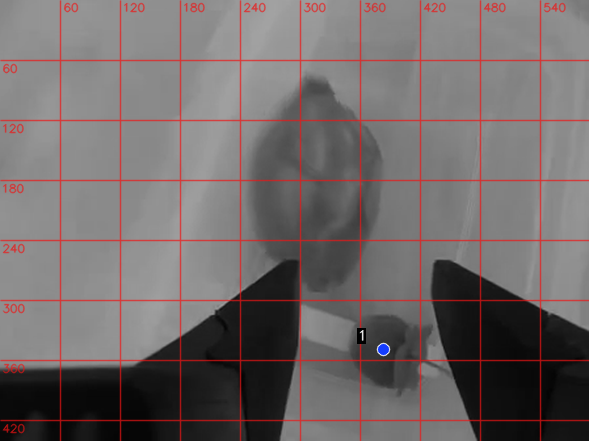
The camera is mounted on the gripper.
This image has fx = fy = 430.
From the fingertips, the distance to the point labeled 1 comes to 5 centimetres.
